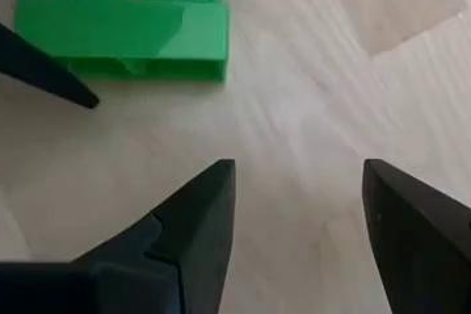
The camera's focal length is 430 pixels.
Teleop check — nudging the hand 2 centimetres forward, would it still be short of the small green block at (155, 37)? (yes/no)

Yes.

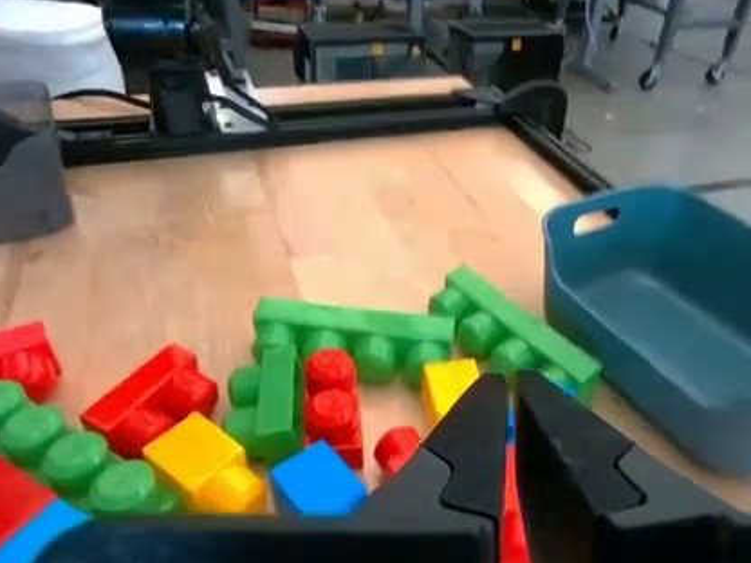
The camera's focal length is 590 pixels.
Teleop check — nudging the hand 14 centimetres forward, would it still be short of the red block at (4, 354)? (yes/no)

Yes.

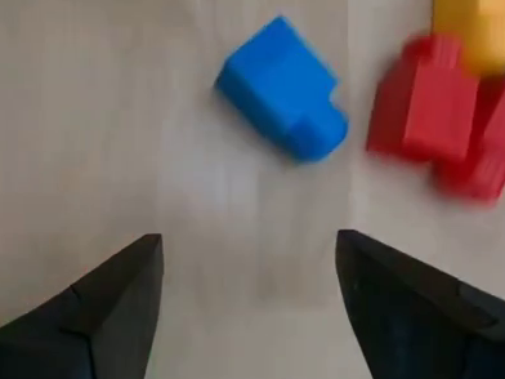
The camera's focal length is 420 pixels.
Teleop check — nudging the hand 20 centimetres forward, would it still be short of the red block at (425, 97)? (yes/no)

No.

